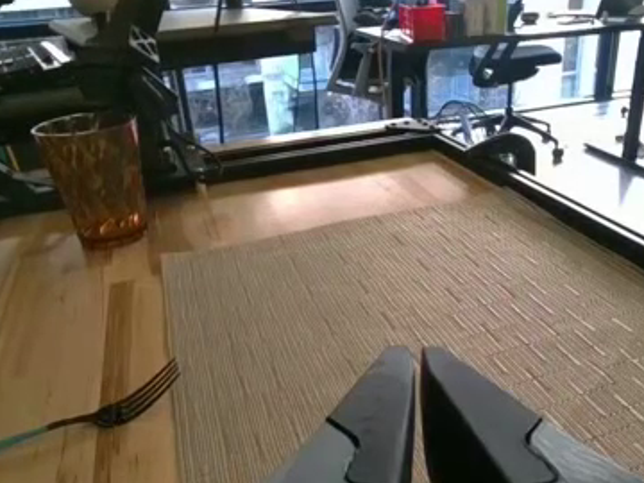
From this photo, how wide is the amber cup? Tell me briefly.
A grasp on the amber cup requires a jaw opening of about 7.4 cm.

